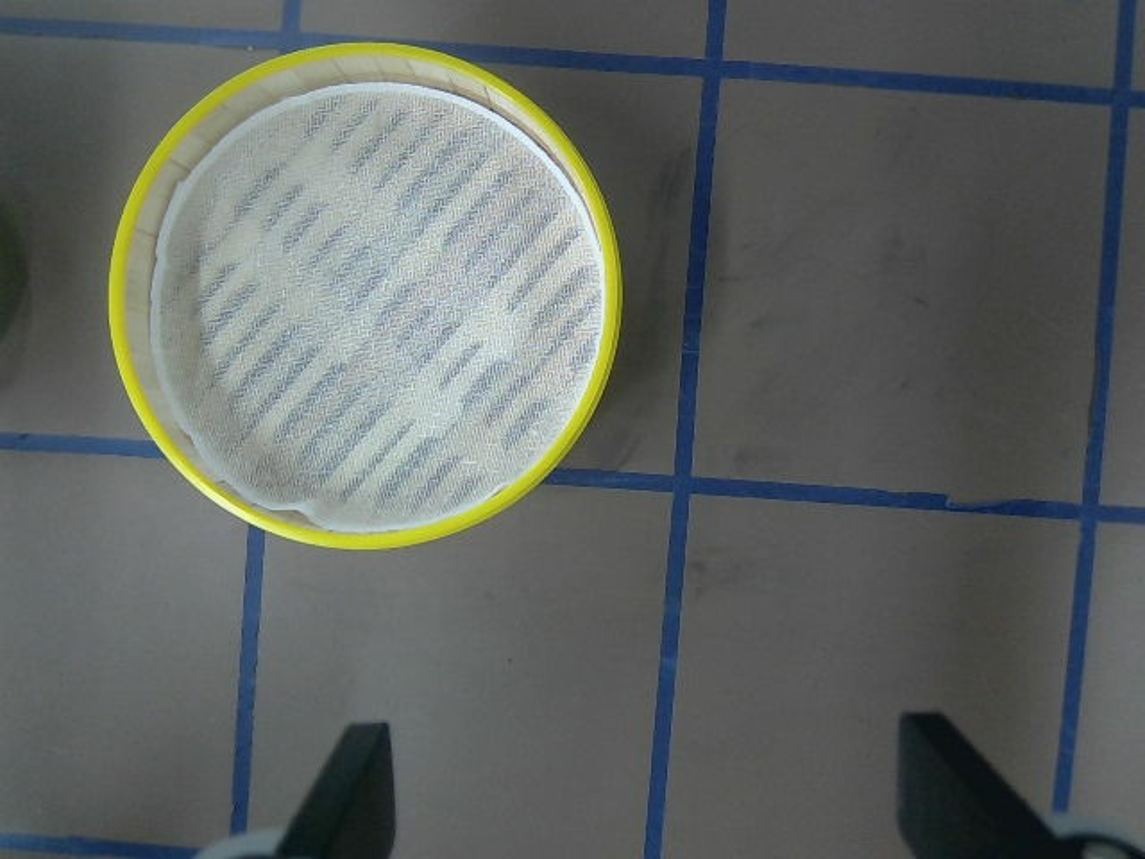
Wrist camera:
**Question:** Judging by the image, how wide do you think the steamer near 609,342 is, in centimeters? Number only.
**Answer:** 22.6

